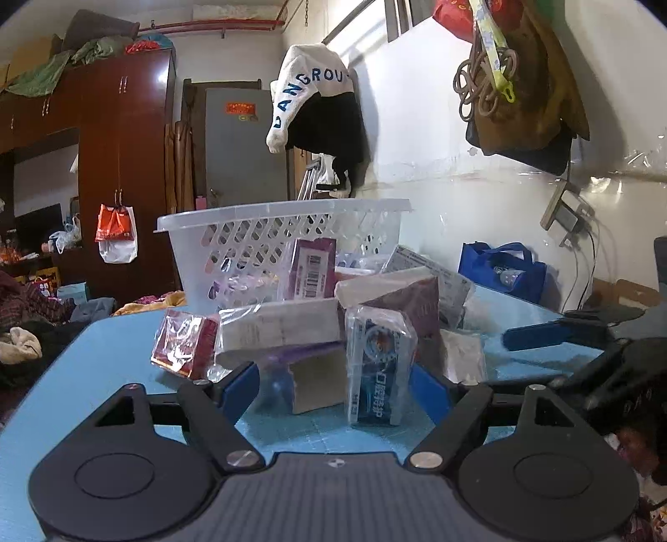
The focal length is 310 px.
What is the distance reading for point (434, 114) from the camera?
913 millimetres

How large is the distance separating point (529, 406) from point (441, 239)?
1.02 m

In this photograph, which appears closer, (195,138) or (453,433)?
(453,433)

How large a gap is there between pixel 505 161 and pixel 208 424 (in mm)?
901

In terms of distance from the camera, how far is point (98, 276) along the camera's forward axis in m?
1.91

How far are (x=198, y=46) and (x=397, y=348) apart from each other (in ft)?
11.21

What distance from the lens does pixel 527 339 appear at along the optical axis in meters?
0.21

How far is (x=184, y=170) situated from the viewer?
7.533 feet

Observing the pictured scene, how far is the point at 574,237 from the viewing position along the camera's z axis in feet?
1.81

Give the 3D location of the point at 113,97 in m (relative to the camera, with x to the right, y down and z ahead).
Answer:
(-1.714, -1.545, 1.585)

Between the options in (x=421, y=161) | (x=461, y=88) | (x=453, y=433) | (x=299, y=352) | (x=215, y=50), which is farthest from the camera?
(x=215, y=50)

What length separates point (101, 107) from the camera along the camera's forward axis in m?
1.57

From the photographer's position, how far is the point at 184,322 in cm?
22.0

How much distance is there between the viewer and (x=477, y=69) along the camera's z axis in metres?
0.48

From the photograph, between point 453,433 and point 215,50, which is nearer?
point 453,433

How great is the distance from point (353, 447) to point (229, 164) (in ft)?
9.02

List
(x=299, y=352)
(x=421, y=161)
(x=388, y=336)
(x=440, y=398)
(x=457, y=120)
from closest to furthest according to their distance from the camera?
(x=440, y=398) → (x=388, y=336) → (x=299, y=352) → (x=457, y=120) → (x=421, y=161)

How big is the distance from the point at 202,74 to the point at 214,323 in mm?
3147

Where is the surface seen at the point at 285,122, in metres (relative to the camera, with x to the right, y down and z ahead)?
(-0.198, -0.723, 1.142)

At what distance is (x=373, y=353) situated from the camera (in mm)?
160

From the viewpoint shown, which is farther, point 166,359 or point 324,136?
point 324,136

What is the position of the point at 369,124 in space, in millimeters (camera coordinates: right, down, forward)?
(172, -812, 1309)

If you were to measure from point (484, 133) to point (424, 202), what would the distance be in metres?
0.55
